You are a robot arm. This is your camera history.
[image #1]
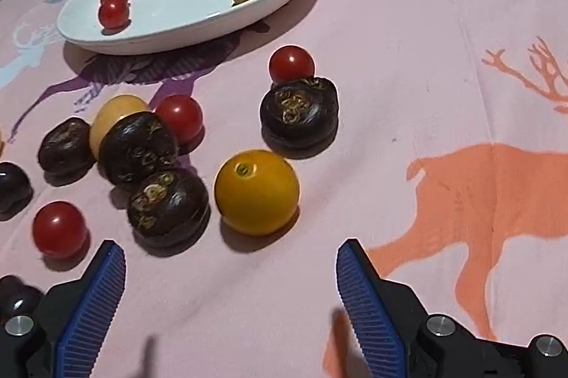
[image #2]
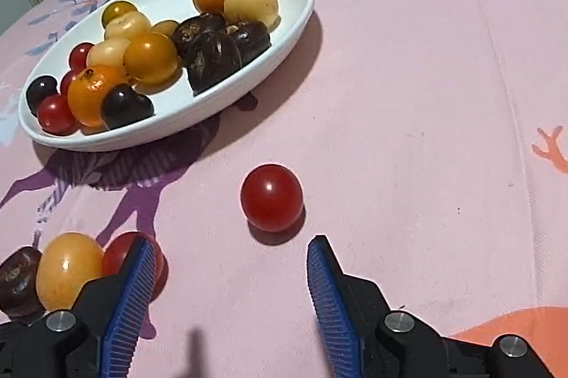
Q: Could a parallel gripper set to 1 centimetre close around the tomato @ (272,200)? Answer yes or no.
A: No
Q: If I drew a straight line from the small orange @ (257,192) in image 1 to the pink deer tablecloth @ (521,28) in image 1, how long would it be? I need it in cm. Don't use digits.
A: Twenty-six centimetres
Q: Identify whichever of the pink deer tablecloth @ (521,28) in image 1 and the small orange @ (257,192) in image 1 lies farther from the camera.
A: The pink deer tablecloth
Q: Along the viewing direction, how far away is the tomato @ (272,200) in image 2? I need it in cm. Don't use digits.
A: Seventeen centimetres
